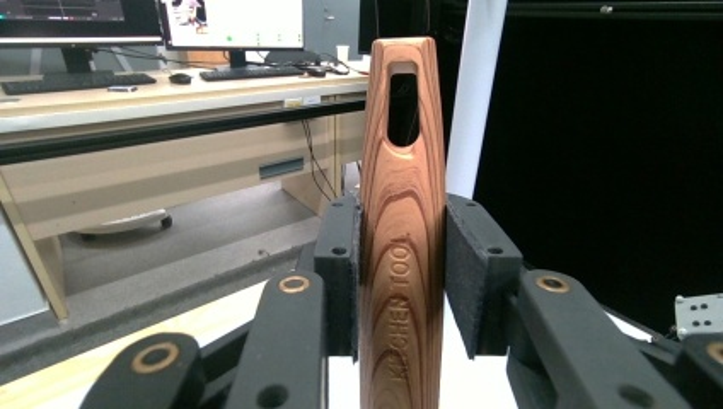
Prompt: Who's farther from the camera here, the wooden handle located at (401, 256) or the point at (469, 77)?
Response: the point at (469, 77)

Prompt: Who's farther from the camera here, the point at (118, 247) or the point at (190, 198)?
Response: the point at (118, 247)

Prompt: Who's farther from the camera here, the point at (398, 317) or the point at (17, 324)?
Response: the point at (17, 324)

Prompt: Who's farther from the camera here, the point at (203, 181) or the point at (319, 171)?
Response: the point at (319, 171)

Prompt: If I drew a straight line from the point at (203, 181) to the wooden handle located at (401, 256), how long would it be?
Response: 1.50 metres

